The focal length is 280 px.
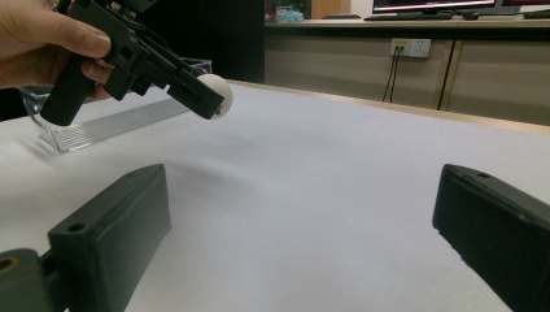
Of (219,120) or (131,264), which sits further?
(219,120)

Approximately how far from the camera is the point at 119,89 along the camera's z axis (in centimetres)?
21.9

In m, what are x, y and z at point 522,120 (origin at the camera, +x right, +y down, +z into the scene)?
(1.098, -0.157, 1.241)

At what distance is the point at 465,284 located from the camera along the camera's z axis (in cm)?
16.5

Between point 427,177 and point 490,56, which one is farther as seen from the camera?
point 490,56

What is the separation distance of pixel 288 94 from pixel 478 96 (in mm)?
1221

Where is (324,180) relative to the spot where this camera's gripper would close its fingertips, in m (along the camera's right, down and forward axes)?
(0.039, 0.017, 0.159)

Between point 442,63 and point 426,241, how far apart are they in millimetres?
1442

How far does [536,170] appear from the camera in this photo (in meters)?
0.268

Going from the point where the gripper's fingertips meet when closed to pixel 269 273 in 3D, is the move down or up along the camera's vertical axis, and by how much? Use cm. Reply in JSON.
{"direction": "down", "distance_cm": 6.8}

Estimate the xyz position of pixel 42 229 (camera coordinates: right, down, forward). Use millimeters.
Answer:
(-186, 59, 224)

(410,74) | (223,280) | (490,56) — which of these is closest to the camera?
(223,280)

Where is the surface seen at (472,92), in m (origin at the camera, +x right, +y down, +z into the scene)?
(0.936, -0.296, 1.322)

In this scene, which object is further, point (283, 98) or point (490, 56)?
point (490, 56)

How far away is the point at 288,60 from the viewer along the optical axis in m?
1.852

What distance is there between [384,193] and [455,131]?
0.182m

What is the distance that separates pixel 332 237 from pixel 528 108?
148.7cm

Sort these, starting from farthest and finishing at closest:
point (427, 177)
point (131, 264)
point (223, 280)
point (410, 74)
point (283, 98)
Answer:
1. point (410, 74)
2. point (283, 98)
3. point (427, 177)
4. point (223, 280)
5. point (131, 264)

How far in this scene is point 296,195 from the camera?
0.250 m

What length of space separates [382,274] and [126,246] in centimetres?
15.7

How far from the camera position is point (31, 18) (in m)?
0.186

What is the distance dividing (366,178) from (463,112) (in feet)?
4.605

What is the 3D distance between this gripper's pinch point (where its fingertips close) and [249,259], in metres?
0.102

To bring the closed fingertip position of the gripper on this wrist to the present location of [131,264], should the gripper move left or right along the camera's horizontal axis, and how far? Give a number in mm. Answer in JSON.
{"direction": "left", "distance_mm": 43}

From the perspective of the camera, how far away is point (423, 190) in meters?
0.248

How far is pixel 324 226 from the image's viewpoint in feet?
0.701

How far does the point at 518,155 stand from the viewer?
296mm
